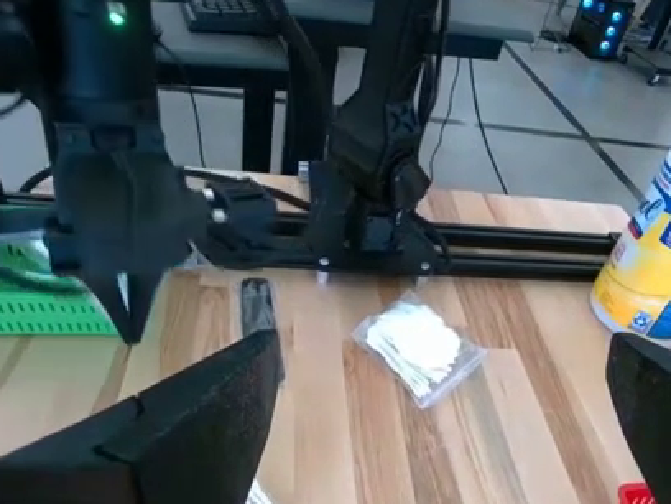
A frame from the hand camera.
> The white packet doesn't move. Which way, right or left, does the green basket at pixel x=4, y=300 need to travel in the image to reach it?
A) left B) right
B
> Gripper needs clearance from the dark tube. Right or left?
A) right B) left
A
